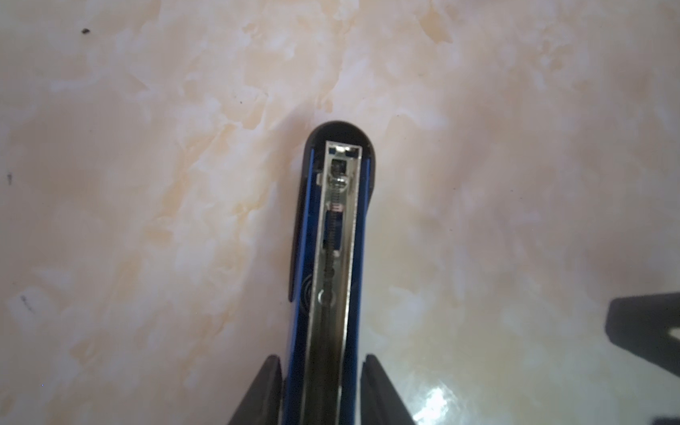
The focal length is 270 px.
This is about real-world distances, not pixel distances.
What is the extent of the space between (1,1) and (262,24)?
0.117m

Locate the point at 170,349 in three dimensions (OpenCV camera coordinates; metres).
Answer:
(-0.067, 0.050, 0.100)

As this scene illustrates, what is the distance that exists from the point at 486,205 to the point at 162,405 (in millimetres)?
163

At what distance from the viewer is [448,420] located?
117 millimetres

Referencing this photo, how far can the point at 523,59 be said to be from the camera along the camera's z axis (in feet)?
0.536

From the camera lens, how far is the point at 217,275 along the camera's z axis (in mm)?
109

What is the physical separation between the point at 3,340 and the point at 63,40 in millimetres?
120

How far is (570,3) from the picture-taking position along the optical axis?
179 mm

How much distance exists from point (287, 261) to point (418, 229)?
2.47 inches

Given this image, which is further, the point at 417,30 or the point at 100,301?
the point at 417,30

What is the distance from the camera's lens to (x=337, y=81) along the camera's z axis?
0.450 feet

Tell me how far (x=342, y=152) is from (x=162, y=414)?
0.114m

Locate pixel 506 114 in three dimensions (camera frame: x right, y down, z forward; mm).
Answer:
(90, -50, 154)

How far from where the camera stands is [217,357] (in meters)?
0.103

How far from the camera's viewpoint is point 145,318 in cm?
10.0

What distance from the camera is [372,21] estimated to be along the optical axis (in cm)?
14.8

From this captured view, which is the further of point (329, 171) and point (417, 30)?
point (417, 30)

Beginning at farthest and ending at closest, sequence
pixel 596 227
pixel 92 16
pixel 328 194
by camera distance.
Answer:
pixel 596 227
pixel 92 16
pixel 328 194

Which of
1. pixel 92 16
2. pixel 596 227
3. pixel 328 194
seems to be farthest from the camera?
pixel 596 227

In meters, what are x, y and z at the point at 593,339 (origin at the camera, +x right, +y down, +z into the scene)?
(0.121, 0.057, 0.138)

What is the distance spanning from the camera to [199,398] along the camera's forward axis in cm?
9.9

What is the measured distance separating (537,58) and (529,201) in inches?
3.24

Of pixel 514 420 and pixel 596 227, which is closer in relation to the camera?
pixel 514 420
